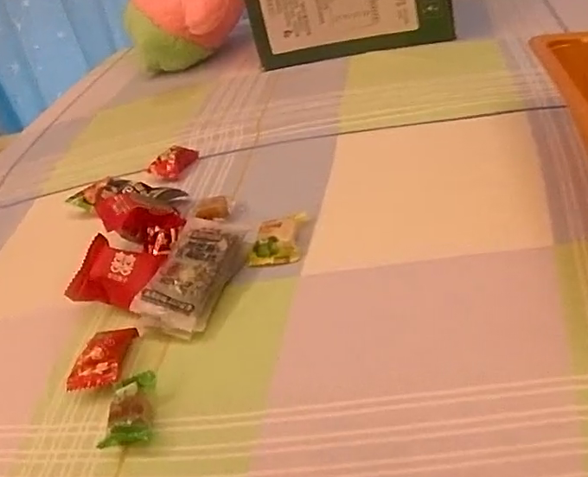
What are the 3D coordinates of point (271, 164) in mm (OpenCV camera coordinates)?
(-19, -57, 505)

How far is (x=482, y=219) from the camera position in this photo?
0.380 meters

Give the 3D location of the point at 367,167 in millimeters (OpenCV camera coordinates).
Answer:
(51, -51, 466)

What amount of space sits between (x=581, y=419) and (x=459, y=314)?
89 millimetres

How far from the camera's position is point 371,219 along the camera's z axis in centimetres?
40.9

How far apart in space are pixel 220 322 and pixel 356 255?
8.9 cm

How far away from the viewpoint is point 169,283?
37.5cm

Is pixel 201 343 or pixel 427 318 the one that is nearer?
pixel 427 318

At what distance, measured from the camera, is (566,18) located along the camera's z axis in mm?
643

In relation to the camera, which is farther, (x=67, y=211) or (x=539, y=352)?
(x=67, y=211)

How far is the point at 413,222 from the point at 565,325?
0.417ft

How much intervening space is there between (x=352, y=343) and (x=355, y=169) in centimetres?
17.6

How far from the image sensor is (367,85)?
1.912ft

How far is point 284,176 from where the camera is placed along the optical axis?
0.485 meters

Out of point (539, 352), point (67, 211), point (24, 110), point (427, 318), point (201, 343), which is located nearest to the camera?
point (539, 352)

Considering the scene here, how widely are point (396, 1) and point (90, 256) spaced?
397 mm

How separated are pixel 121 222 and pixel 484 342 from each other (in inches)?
9.63

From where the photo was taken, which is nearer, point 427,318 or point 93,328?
point 427,318

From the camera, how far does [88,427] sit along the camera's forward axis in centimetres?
33.0

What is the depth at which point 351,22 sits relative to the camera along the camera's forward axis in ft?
2.105

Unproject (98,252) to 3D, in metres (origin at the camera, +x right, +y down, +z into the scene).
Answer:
(-0.126, 0.005, 0.405)

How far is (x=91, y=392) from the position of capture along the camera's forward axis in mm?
352

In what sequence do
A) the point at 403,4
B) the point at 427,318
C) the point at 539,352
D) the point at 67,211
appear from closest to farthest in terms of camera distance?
1. the point at 539,352
2. the point at 427,318
3. the point at 67,211
4. the point at 403,4
